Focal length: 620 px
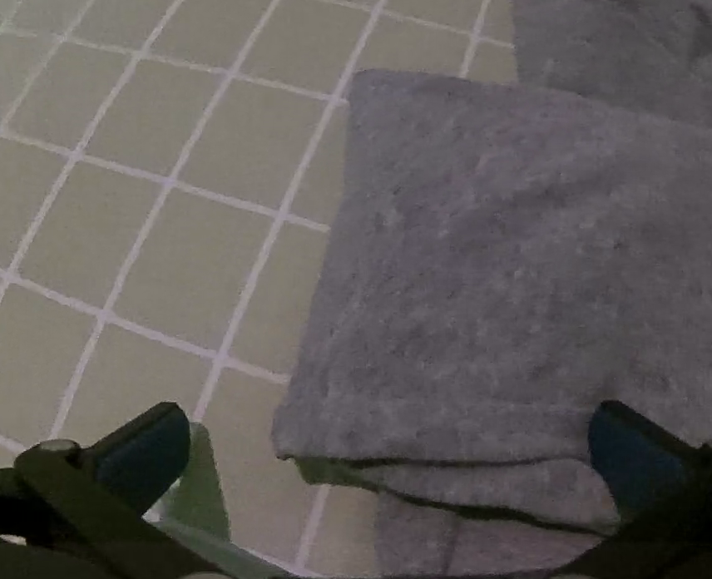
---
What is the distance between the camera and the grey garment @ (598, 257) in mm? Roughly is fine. 174mm
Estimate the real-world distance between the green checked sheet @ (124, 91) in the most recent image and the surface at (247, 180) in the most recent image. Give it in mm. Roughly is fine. 63mm
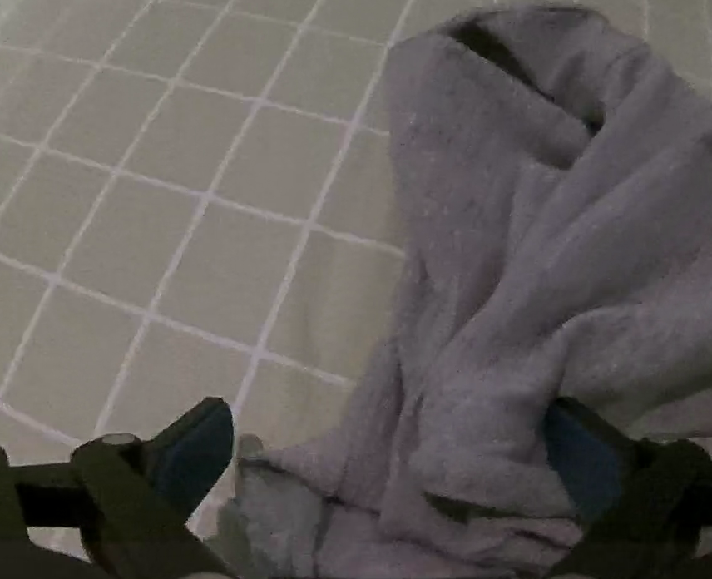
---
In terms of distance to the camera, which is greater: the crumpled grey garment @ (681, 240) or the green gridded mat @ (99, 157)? the green gridded mat
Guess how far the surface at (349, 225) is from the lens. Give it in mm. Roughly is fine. 215mm
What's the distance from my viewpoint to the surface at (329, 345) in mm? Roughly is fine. 196mm
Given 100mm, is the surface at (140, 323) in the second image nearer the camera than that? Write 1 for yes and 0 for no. 0
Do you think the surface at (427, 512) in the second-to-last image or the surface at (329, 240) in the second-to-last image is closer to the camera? the surface at (427, 512) in the second-to-last image
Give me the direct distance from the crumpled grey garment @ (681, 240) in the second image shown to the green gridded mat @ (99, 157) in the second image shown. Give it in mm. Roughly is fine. 210mm
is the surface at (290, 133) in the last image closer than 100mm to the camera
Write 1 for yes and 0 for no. 0
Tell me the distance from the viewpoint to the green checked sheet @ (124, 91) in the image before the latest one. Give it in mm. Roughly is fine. 203mm
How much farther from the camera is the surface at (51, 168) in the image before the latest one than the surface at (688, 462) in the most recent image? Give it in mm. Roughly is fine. 105mm
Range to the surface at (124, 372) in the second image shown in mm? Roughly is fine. 189mm
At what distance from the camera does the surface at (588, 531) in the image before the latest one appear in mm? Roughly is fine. 148mm
